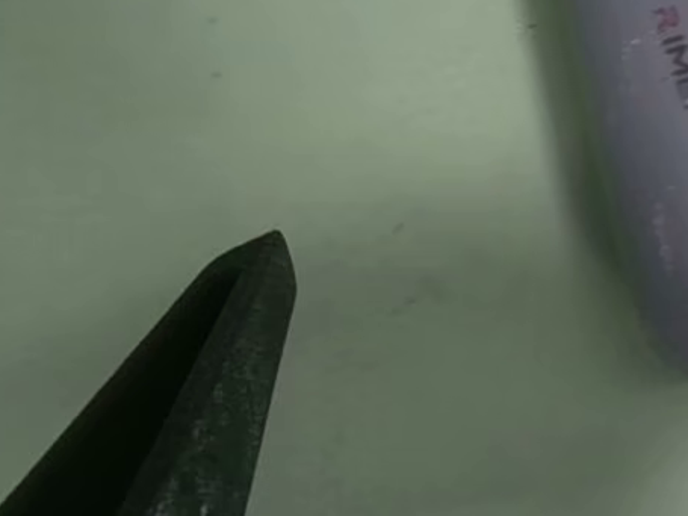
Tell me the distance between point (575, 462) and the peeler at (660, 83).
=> 2 inches.
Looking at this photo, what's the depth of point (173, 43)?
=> 6 inches.
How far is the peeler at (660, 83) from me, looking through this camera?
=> 5 inches.
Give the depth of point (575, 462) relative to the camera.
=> 6 inches.
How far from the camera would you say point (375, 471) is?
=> 6 inches.
